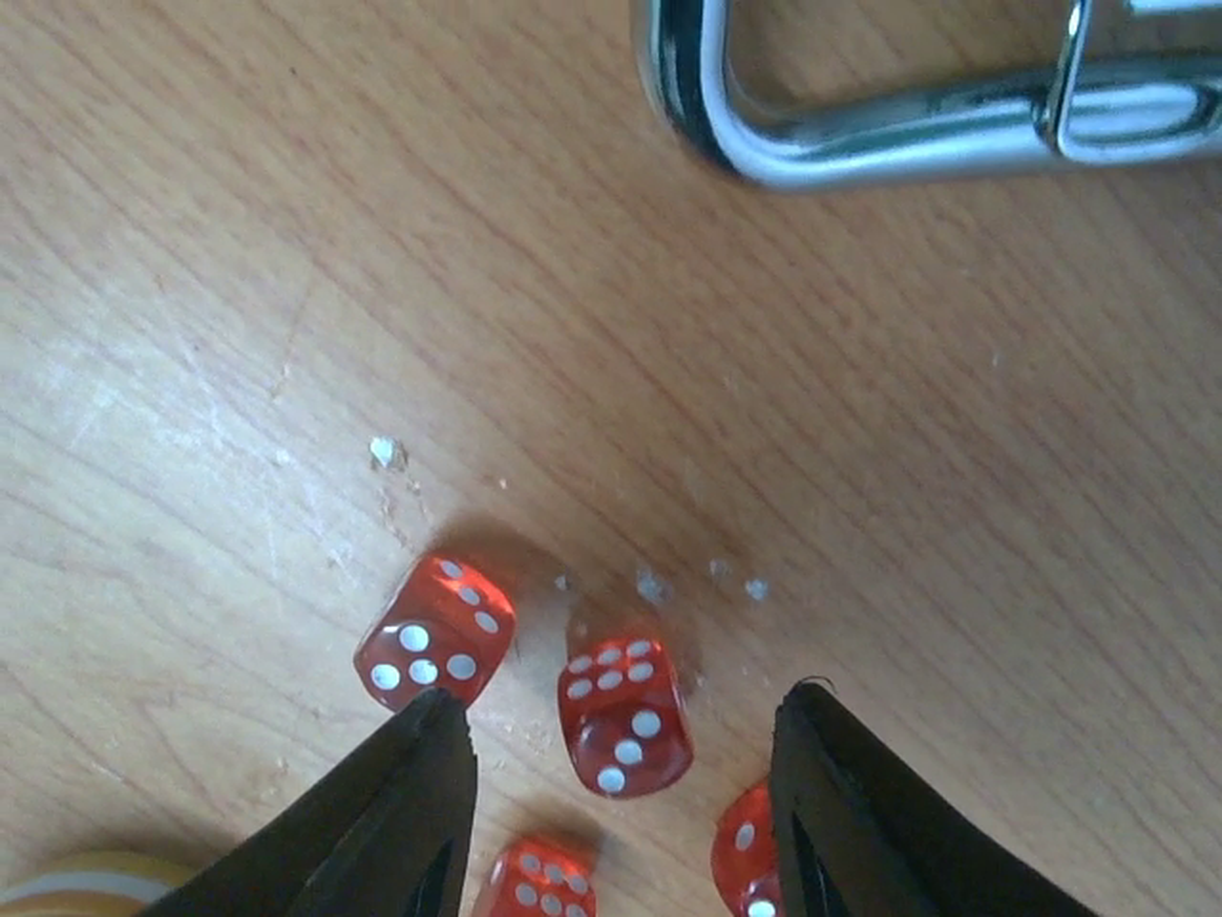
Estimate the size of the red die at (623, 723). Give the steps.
Real span ≈ 2.1 cm
Edges: (605, 643), (641, 796)
Apparent span = sqrt((641 - 605)^2 + (796 - 643)^2) = 157 px
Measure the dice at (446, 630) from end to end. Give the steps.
Real span ≈ 2.1 cm
Edges: (392, 709), (483, 577)
Apparent span = sqrt((483 - 392)^2 + (709 - 577)^2) = 160 px
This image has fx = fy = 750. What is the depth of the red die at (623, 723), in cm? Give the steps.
Distance = focal length * real span / apparent span = 750 * 2.1 / 157 = 10.0 cm
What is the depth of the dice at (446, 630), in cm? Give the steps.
Distance = focal length * real span / apparent span = 750 * 2.1 / 160 = 9.8 cm
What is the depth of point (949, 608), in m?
0.108
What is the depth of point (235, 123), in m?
0.089
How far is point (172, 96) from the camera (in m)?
0.089
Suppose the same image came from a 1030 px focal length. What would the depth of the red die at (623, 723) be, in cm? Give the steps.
Distance = focal length * real span / apparent span = 1030 * 2.1 / 157 = 13.8 cm
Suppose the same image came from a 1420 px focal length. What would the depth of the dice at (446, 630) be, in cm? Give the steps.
Distance = focal length * real span / apparent span = 1420 * 2.1 / 160 = 18.6 cm
